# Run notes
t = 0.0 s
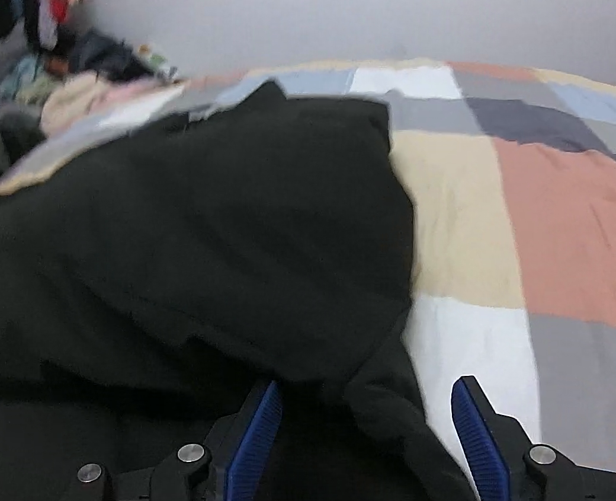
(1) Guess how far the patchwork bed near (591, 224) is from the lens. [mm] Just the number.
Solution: 226
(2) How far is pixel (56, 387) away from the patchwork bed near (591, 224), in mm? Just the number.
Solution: 366
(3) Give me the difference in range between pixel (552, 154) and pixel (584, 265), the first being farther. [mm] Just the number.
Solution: 117
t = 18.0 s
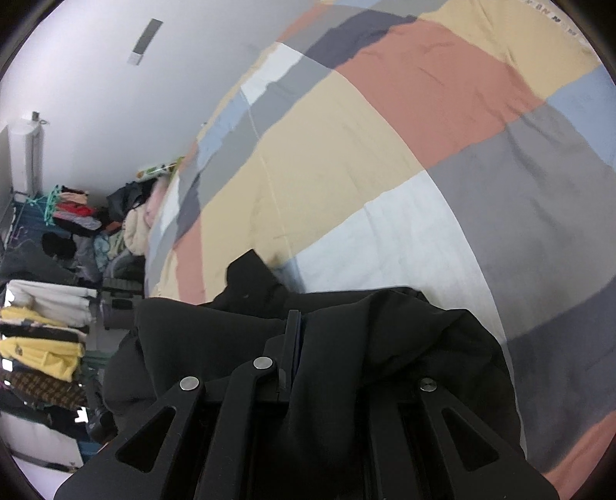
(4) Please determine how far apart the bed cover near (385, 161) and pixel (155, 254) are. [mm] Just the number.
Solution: 938
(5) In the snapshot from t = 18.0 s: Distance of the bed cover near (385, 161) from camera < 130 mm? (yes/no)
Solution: No
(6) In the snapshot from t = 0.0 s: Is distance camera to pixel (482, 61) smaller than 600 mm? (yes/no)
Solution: No
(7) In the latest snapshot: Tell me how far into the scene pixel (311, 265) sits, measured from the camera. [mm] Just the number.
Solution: 266
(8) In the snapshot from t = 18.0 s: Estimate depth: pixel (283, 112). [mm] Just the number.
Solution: 366
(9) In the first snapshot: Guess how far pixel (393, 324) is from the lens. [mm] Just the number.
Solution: 129
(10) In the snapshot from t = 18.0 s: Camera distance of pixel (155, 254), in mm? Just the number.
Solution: 836
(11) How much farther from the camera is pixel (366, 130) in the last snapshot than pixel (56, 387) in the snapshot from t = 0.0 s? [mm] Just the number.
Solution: 109
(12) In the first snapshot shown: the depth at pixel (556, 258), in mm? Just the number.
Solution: 206
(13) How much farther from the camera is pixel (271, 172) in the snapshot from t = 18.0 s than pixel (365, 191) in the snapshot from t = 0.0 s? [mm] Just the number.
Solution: 198
